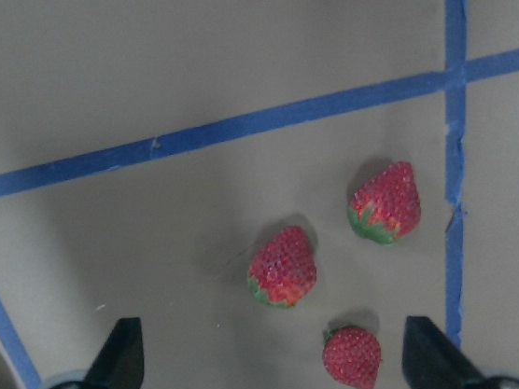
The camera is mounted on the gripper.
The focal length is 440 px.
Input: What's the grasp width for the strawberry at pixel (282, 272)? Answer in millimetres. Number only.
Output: 36
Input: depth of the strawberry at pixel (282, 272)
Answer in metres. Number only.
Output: 0.197
